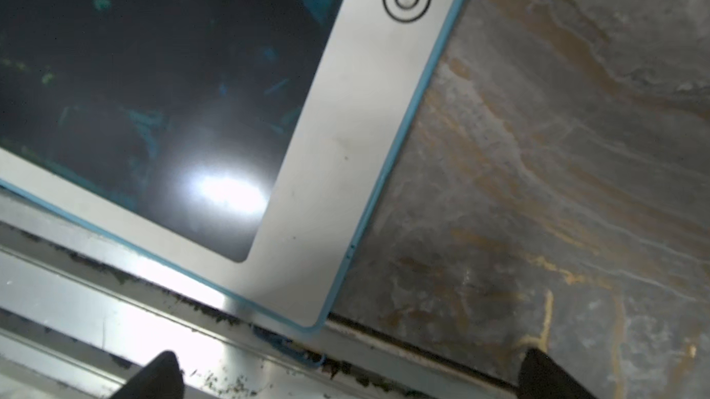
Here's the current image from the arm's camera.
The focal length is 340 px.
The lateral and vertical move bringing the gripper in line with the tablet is 59 millimeters to the left and 74 millimeters up.
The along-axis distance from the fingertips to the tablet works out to 44 millimeters.
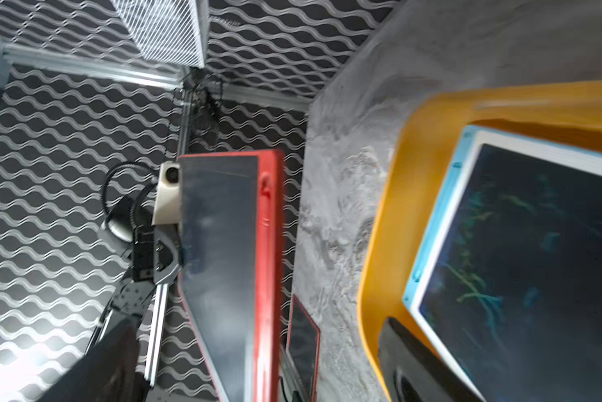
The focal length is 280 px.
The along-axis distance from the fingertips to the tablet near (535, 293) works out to 69 millimeters.
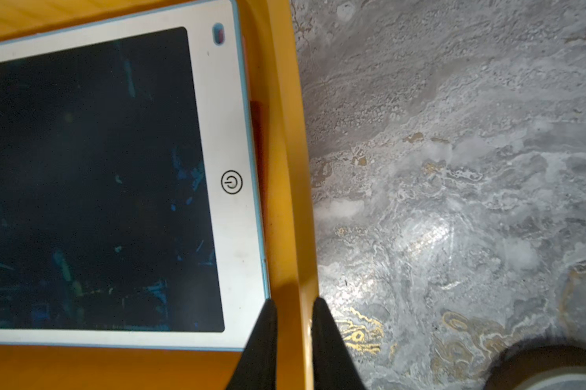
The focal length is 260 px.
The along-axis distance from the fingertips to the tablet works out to 69 millimeters.
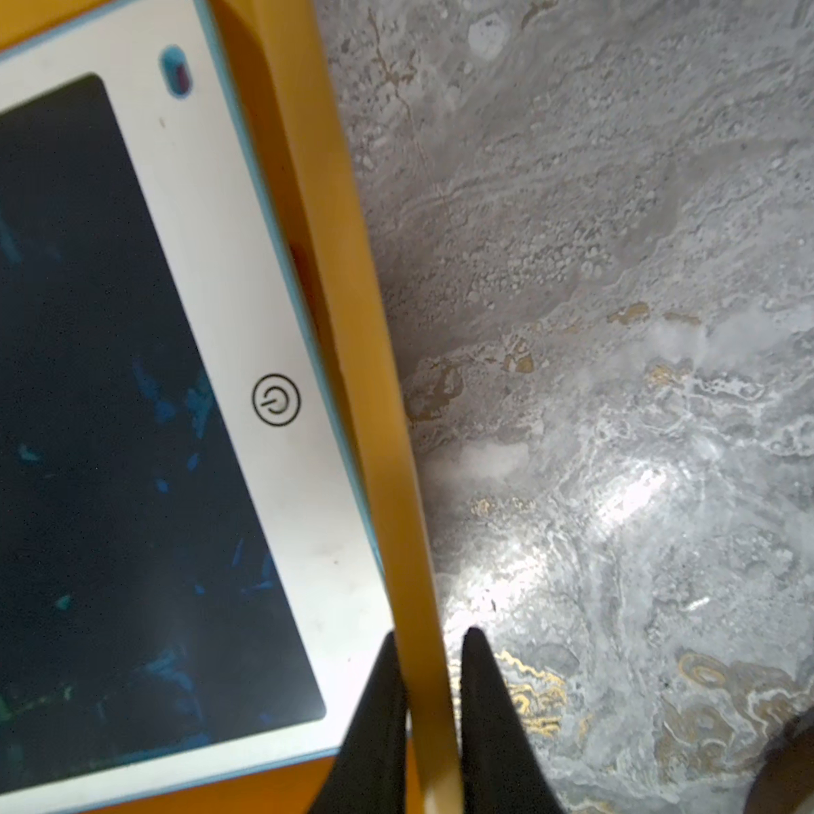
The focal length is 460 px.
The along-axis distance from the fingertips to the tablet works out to 34 millimeters.
